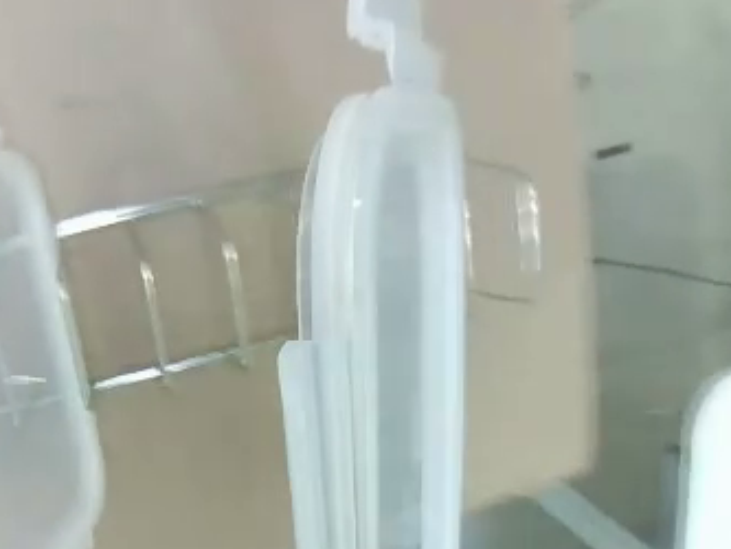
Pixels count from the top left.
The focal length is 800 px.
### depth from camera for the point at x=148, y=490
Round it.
Roughly 0.42 metres.

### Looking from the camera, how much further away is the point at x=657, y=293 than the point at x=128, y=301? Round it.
Something like 1.00 metres.

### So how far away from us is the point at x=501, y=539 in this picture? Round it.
1.39 metres or so.

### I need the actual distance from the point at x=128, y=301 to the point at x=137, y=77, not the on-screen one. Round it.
Around 0.12 metres, point to point.

